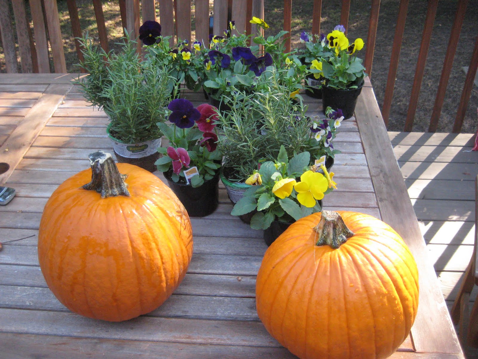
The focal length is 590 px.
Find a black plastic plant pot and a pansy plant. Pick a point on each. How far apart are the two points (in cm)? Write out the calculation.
Black plastic plant pot: at (197, 196), depth ≈ 129.4 cm
Pansy plant: at (283, 190), depth ≈ 109.1 cm
Gap across the image ≈ 17.5 cm
Depth gap = 129.4 − 109.1 = 20.3 cm
Straight-line distance = √(gap across the image² + depth gap²) = √(17.5² + 20.3²) = 26.8 cm
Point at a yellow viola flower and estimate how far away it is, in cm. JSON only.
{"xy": [310, 188], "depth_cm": 104.7}
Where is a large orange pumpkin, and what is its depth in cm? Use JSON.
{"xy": [114, 241], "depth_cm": 100.9}
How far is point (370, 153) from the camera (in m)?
1.530
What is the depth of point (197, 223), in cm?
133.2
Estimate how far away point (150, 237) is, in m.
1.036
